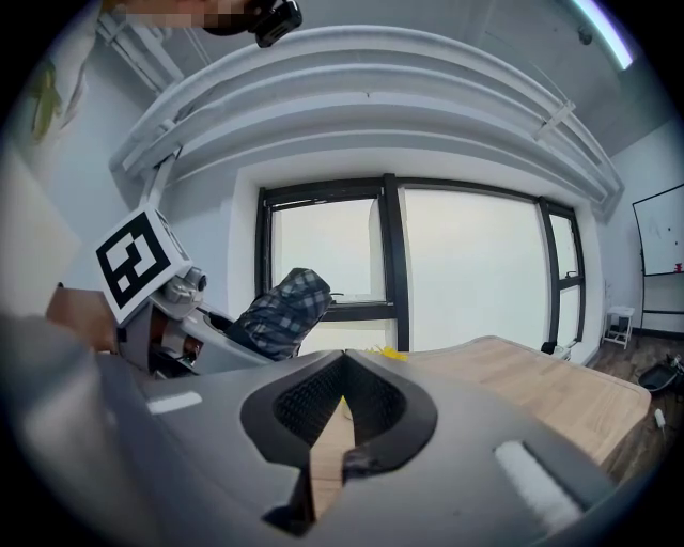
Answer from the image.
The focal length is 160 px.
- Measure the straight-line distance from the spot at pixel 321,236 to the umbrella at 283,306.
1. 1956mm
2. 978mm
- 2
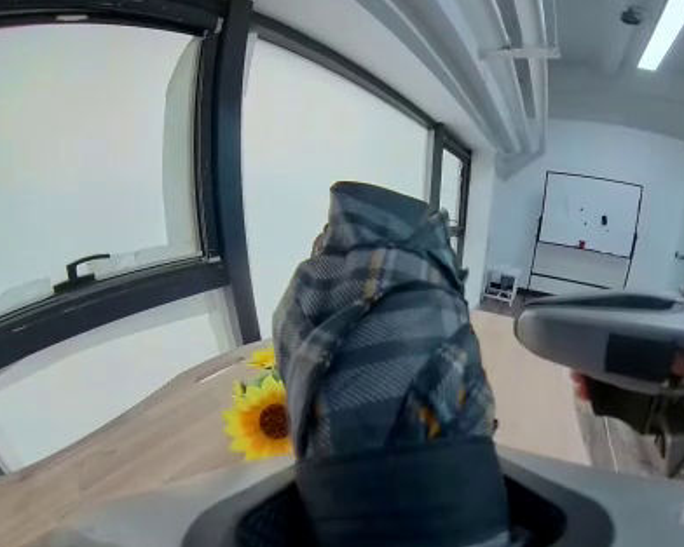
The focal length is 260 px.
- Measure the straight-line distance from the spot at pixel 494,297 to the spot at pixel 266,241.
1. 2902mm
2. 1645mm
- 1
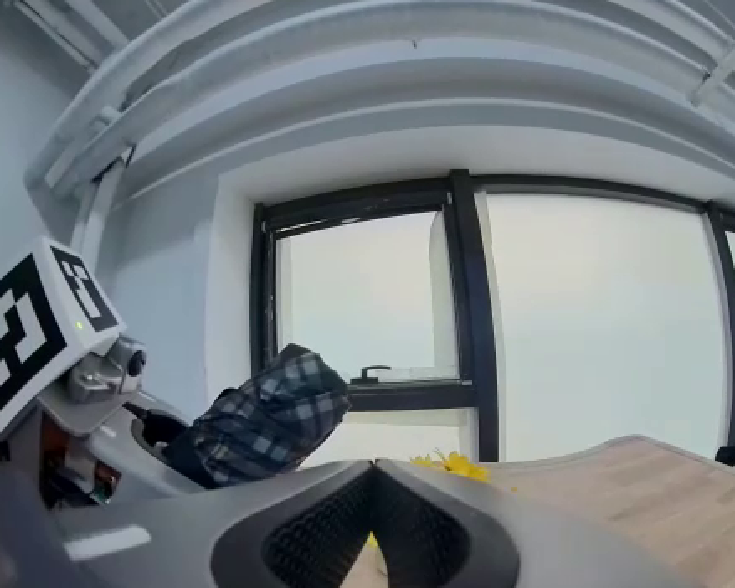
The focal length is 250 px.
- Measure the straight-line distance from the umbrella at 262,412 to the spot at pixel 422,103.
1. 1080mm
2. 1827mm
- 1
